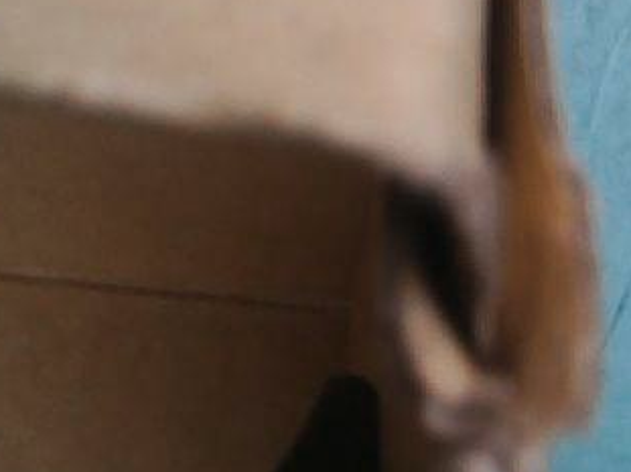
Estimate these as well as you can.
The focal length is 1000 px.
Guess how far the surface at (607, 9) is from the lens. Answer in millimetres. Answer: about 233mm
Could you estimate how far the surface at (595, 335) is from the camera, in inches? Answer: about 8.6in
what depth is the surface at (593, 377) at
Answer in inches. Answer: about 8.4in
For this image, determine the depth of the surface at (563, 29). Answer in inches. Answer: about 9.2in
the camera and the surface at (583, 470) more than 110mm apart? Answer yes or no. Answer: yes
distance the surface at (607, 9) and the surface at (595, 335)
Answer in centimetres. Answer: about 7.8cm
